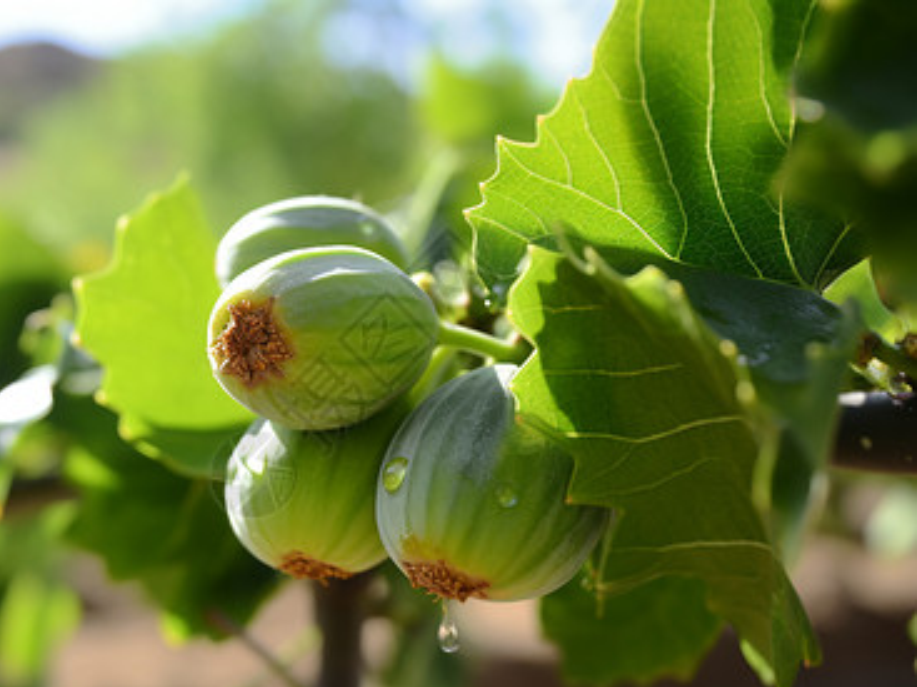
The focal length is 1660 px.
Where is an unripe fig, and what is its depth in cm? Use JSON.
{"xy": [480, 498], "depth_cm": 29.4}
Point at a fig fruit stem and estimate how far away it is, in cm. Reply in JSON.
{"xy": [483, 343], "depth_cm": 32.1}
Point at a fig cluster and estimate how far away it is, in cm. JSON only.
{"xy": [378, 418], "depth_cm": 31.6}
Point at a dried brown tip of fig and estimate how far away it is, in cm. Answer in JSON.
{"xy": [251, 343], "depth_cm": 29.3}
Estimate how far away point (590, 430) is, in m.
0.291
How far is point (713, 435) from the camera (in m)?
0.284
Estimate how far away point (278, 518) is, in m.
0.310
